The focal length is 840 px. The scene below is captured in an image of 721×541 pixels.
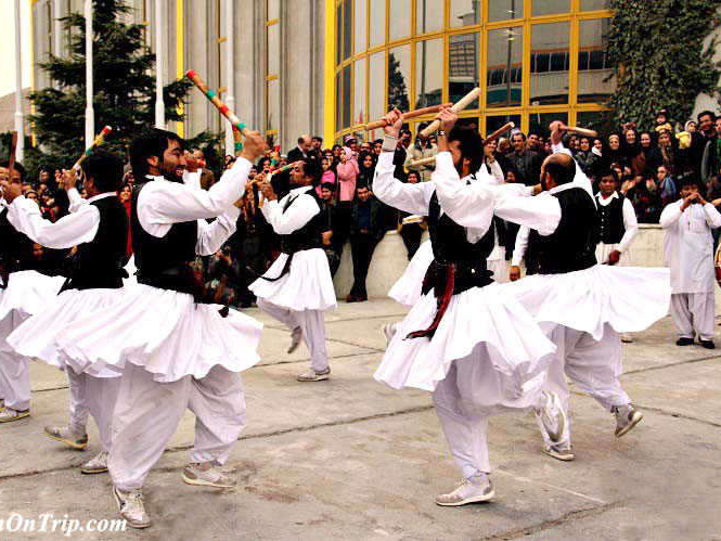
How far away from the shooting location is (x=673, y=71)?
1608 cm

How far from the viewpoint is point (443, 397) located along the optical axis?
183 inches

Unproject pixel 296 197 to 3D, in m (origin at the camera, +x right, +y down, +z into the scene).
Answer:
(-0.62, -0.70, 8.05)

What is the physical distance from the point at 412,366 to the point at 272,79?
21.7 m

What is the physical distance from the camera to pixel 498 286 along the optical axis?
193 inches

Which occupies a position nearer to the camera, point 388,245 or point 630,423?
point 630,423

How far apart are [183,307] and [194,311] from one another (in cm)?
9

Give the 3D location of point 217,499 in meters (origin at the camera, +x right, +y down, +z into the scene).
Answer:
(-0.79, 1.27, 4.62)

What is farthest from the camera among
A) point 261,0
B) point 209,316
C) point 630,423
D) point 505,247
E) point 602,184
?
point 261,0

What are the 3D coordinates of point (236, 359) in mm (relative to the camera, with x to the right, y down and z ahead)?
(-681, 490, 4593)

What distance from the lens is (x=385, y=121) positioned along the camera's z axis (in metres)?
4.85

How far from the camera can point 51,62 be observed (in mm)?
22233

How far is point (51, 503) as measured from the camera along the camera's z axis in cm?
451

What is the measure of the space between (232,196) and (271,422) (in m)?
2.63

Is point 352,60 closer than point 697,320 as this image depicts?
No

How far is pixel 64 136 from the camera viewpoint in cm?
2164

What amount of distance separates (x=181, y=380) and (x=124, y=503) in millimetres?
688

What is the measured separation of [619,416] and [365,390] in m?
2.47

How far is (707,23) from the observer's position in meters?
15.7

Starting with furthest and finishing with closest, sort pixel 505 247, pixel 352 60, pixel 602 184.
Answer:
pixel 352 60, pixel 505 247, pixel 602 184

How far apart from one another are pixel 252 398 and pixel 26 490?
2.64 m

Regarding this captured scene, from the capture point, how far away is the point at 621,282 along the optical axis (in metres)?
6.09

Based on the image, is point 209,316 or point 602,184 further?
point 602,184
